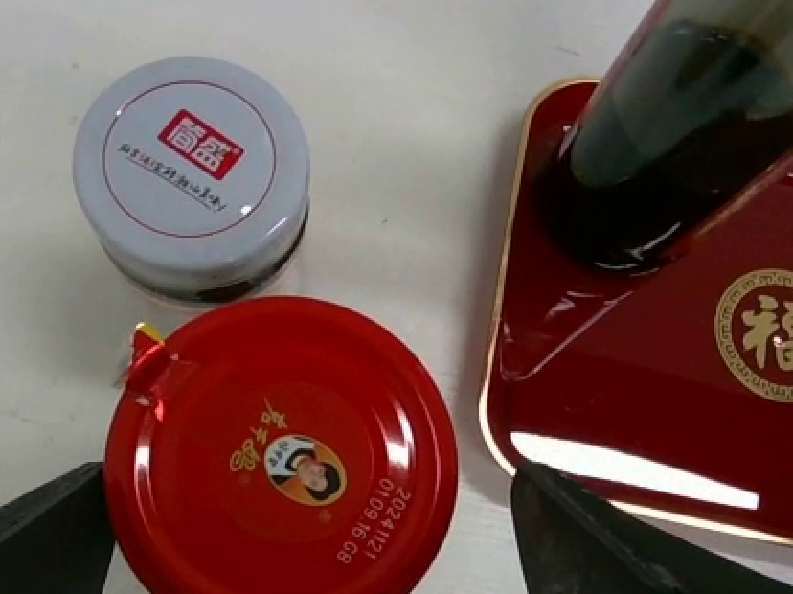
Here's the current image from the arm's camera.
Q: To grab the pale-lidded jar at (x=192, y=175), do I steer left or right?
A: Left.
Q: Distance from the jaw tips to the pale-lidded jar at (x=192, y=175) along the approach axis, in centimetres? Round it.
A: 8 centimeters.
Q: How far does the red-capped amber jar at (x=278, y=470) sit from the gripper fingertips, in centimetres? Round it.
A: 2 centimeters.
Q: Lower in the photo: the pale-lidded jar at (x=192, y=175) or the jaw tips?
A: The jaw tips.
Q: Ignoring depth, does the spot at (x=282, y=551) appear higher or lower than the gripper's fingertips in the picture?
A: Lower.
